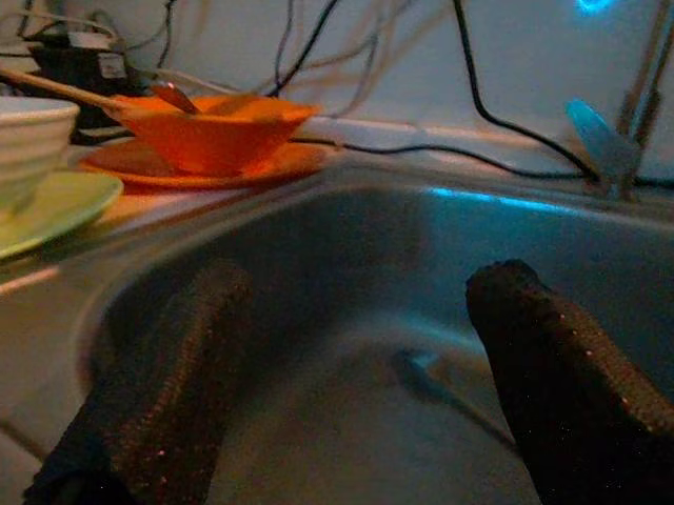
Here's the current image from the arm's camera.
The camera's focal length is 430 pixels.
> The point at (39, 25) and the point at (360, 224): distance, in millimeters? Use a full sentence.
The segment joining the point at (39, 25) and the point at (360, 224) has a length of 701 mm.
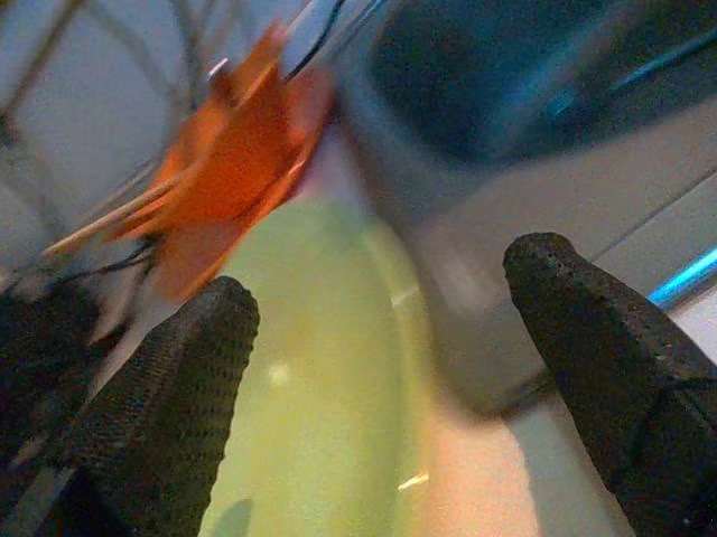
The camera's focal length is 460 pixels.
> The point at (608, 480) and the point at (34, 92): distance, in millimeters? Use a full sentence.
The segment joining the point at (608, 480) and the point at (34, 92) has a length of 599 mm.
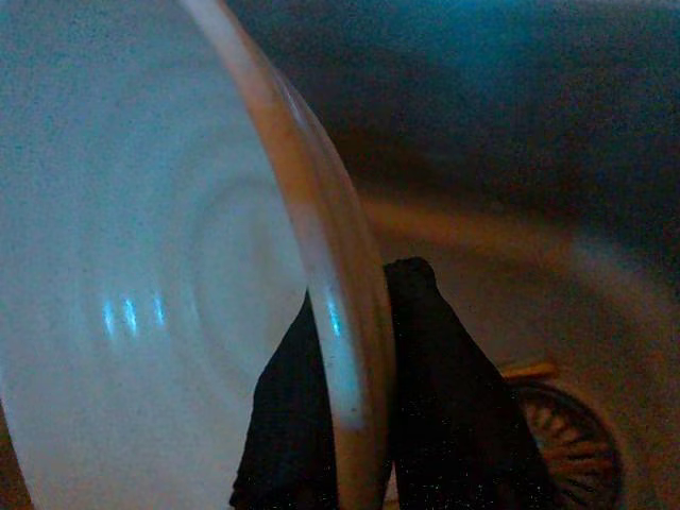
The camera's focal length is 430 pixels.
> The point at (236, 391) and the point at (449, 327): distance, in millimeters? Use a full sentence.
The segment joining the point at (236, 391) and the point at (449, 327) has a length of 101 mm.
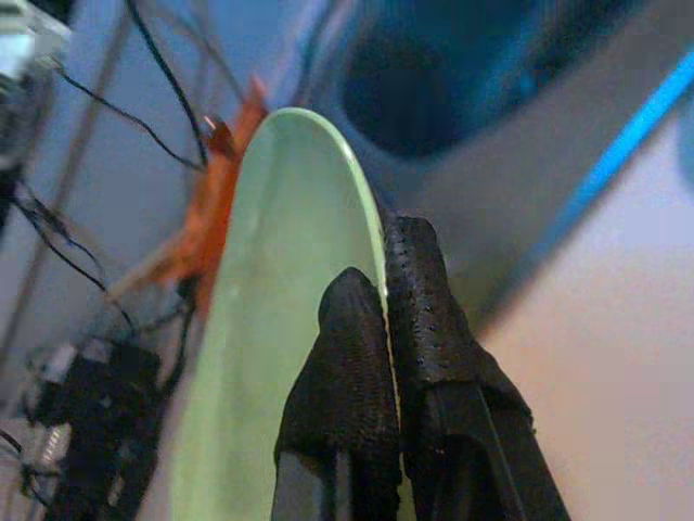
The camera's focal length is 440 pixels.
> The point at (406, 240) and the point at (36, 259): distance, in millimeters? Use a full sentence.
The segment joining the point at (406, 240) and the point at (36, 259) has a length of 645 mm.
